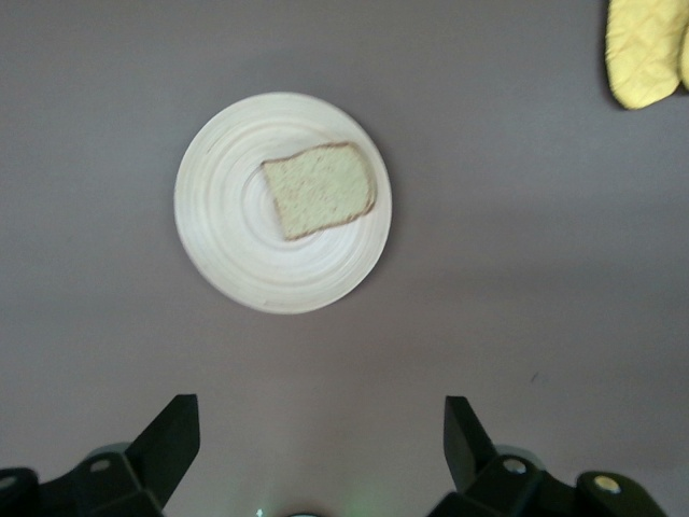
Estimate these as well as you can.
the point at [402, 136] depth from viewpoint (centimetres): 59.8
which farther the point at [510, 55] or the point at [559, 458]: point at [559, 458]
the point at [309, 407] z distance from camera (centimetres): 68.1
direct distance the point at [300, 452]–the point at [559, 458] (centimetres): 43.1
depth of the point at [196, 282] (centimetres): 64.8
3D distance between the point at [309, 407] and the point at [402, 136] (centimetres): 44.9
